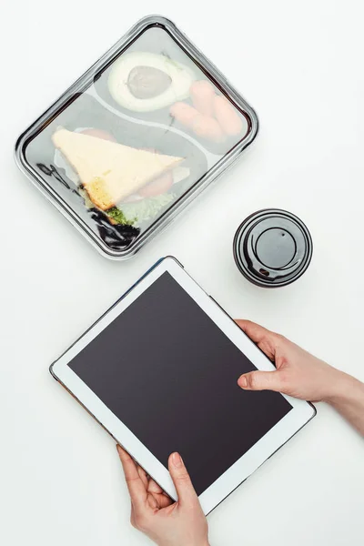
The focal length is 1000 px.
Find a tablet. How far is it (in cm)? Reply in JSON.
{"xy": [178, 384], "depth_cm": 113.6}
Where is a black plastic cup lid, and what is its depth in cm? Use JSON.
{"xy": [272, 247], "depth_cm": 112.4}
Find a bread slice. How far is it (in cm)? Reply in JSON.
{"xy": [110, 166], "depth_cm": 114.3}
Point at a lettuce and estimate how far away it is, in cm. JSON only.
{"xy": [139, 209], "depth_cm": 115.1}
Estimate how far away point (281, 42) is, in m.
1.200
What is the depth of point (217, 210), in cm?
118.5
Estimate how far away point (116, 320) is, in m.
1.131
